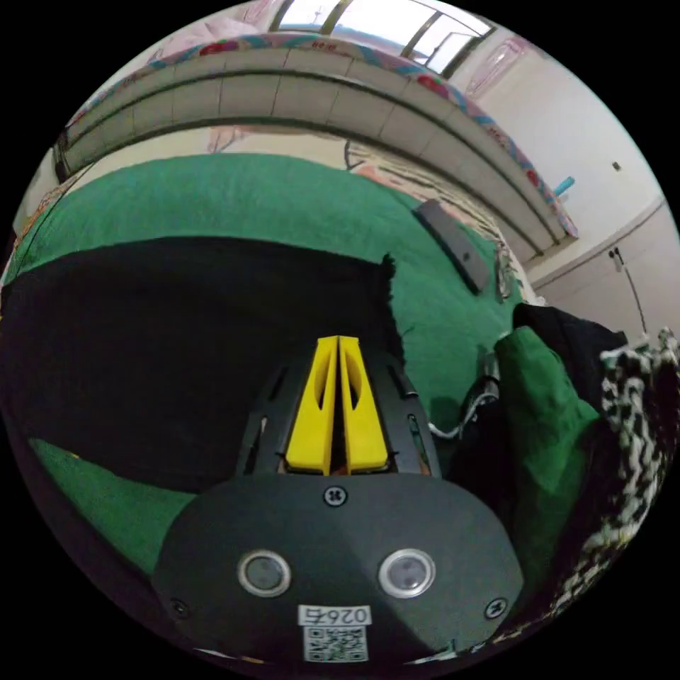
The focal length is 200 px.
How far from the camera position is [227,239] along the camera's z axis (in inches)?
7.09

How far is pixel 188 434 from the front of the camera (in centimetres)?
12.6

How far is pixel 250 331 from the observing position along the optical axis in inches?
6.57

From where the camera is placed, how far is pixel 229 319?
163mm

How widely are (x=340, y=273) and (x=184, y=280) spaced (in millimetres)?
166

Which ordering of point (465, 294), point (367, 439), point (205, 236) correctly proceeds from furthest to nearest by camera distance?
point (465, 294) → point (205, 236) → point (367, 439)

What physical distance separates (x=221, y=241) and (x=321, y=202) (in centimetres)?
14.4

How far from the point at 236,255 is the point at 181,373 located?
128 millimetres

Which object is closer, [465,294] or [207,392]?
[207,392]

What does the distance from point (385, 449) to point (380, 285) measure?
19.9 cm

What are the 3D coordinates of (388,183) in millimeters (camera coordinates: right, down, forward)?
(98, -331, 327)

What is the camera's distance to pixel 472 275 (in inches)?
11.47

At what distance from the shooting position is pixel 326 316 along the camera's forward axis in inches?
7.66

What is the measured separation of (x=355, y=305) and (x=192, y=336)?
0.163 m

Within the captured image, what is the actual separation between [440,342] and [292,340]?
18.5 centimetres

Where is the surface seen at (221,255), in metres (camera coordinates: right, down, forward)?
(-0.126, -0.092, 0.173)

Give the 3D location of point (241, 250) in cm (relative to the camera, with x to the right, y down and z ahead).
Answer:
(-10.6, -9.9, 18.2)

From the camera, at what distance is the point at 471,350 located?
0.259 metres

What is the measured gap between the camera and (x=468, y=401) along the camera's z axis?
22.0cm

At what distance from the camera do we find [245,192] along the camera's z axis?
0.201 m

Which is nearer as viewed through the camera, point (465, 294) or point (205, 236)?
point (205, 236)

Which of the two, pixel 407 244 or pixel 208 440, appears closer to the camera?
pixel 208 440

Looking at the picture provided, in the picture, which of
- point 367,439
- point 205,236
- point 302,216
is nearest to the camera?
point 367,439
